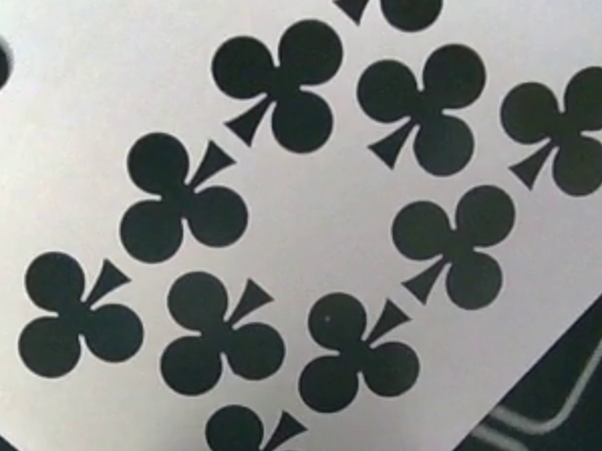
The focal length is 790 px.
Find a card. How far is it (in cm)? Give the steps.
Location: (389, 121)
Opposite edges: (121, 23), (514, 381)
Size in pixels = √((514 − 121)² + (381 − 23)²) = 532 px
Real size ≈ 6.0 cm
Distance from the camera = focal length × real size / size in pixels = 790 × 6.0 / 532 = 8.9 cm
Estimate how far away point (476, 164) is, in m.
0.088
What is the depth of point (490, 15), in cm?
8.6
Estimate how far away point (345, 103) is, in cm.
8.7
